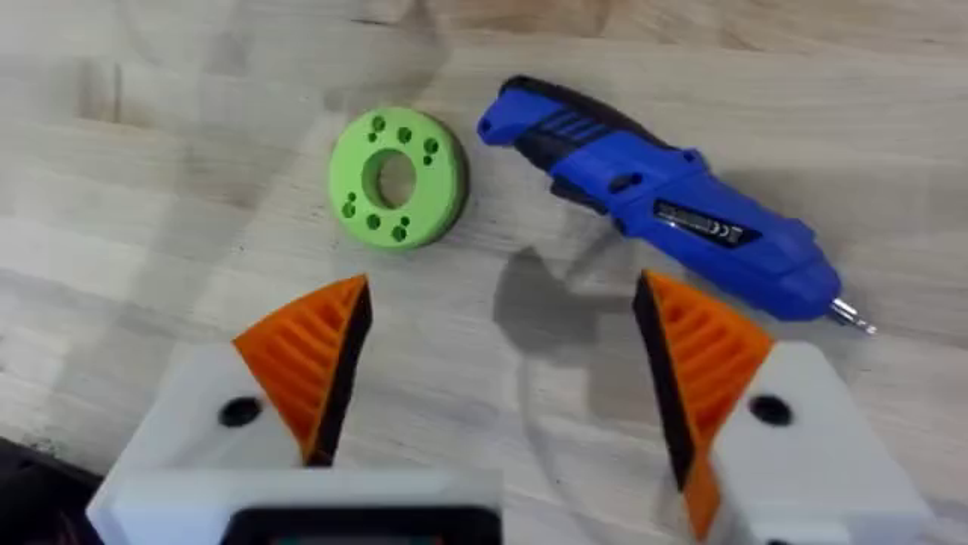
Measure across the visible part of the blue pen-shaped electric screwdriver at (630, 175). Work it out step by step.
Real size ≈ 19.6 cm
Edge pixels: (496, 100), (838, 292)
Apparent size = √((838 - 496)² + (292 - 100)²) = 392 px
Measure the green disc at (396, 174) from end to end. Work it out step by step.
Real size ≈ 8.6 cm
Edge pixels: (396, 108), (396, 247)
Apparent size = 247 - 108 = 139 px
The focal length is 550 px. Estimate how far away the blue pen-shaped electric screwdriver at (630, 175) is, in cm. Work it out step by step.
Depth = focal length × real size / apparent size = 550 × 19.6 / 392 = 27.5 cm
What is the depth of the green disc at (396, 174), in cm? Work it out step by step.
Depth = focal length × real size / apparent size = 550 × 8.6 / 139 = 34.0 cm
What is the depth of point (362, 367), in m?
0.381
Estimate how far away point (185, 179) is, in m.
0.415
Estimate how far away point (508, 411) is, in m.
0.353
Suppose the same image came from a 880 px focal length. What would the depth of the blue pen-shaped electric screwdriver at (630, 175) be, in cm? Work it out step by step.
Depth = focal length × real size / apparent size = 880 × 19.6 / 392 = 44.0 cm
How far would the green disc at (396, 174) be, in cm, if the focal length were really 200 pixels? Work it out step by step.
Depth = focal length × real size / apparent size = 200 × 8.6 / 139 = 12.4 cm
